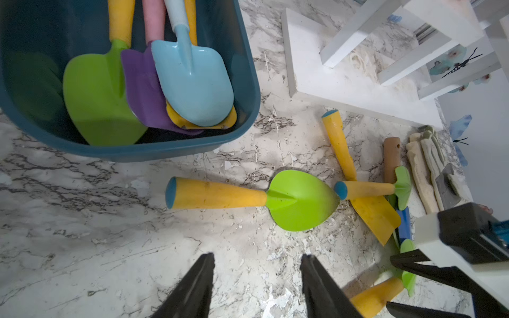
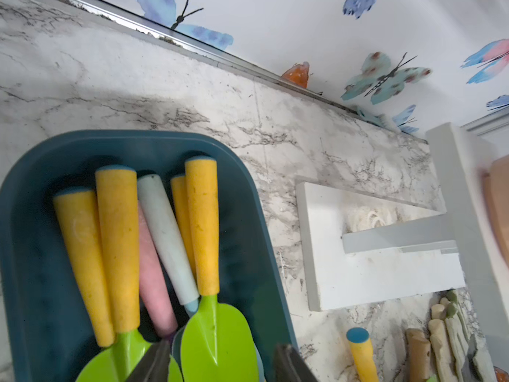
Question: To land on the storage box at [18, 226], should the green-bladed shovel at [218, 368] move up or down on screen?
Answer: up

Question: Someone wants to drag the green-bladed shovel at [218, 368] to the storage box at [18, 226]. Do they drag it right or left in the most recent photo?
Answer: left

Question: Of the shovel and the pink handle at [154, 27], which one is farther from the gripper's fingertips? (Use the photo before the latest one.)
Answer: pink handle

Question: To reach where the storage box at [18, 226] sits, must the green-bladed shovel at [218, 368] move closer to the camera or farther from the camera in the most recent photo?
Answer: closer

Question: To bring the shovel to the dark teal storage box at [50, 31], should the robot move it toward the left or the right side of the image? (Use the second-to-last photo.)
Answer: left

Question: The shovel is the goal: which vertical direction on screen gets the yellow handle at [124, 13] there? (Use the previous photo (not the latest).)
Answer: down

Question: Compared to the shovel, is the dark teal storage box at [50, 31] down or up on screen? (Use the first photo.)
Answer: up

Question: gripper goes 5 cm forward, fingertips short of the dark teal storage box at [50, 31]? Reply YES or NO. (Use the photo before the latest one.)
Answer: YES

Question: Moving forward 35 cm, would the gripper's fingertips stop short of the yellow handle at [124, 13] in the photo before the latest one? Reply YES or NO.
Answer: NO

